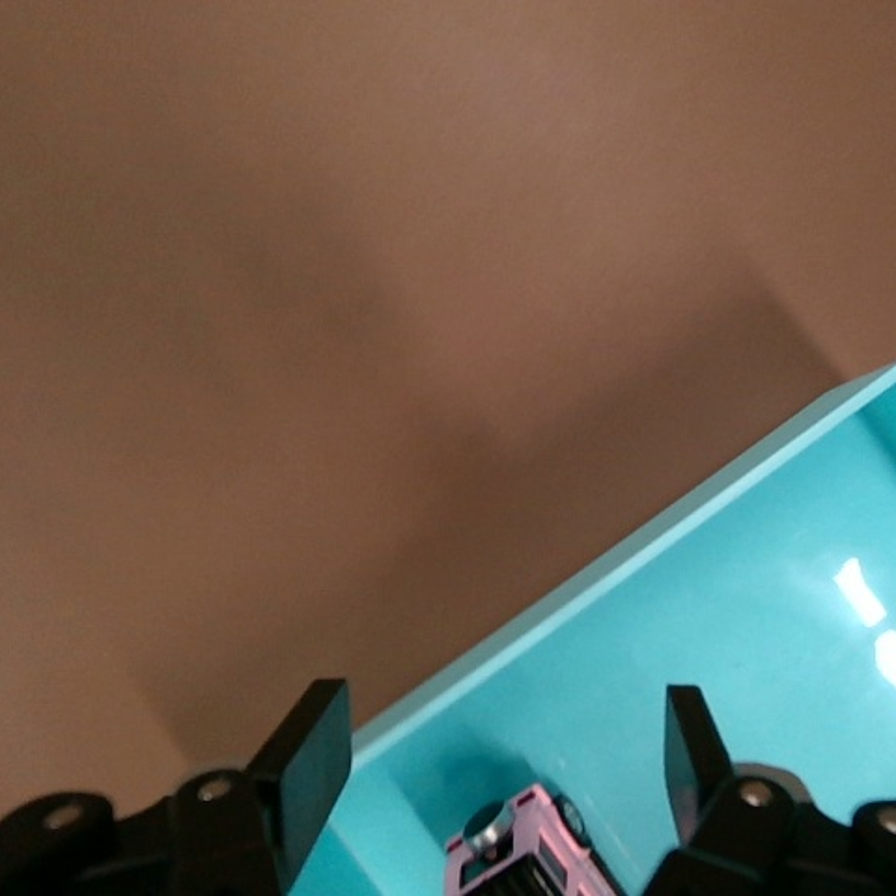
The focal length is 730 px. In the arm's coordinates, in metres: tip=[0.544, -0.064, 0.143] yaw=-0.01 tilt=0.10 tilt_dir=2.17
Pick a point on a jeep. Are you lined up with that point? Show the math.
Jeep: at (527, 854)
Spot straight below the gripper: (532, 641)
Offset right in the picture ≈ -0.007 m
Offset up in the picture ≈ -0.094 m
Picture right, in the arm's axes = (cos(yaw), sin(yaw)) = (cos(-0.01), sin(-0.01)) = (1.000, -0.010)
Picture up, in the arm's axes = (-sin(yaw), cos(yaw)) = (0.010, 1.000)
Move = offset right * picture right + offset up * picture up = -0.007 * (1.000, -0.010) + (-0.094) * (0.010, 1.000) = (-0.008, -0.094) m
Goal = tip + move = (0.544, -0.064) + (-0.008, -0.094) = (0.536, -0.158) m
Length of the move = sqrt((-0.008)^2 + (-0.094)^2) = 0.094 m
Lined up (within 0.02 m)? 0.094 >= 0.02, so no
